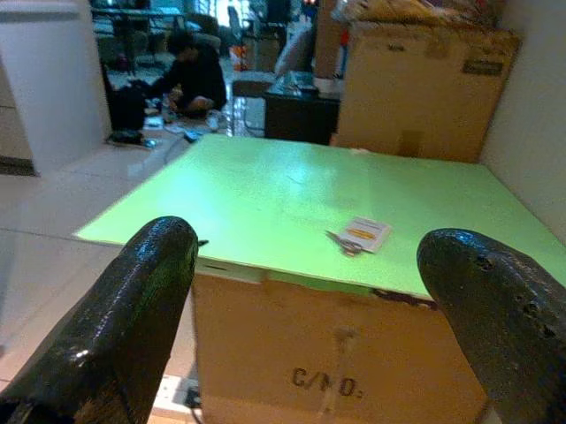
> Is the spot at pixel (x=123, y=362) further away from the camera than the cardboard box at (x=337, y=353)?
no
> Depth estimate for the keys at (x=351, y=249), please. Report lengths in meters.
0.443 m
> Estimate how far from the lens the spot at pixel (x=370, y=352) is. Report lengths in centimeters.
56.2 cm
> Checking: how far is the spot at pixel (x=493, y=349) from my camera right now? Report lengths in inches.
2.9 in
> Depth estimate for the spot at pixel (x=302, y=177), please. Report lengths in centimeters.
65.1 cm
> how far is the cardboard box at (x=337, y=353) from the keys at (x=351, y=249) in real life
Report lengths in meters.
0.225 m
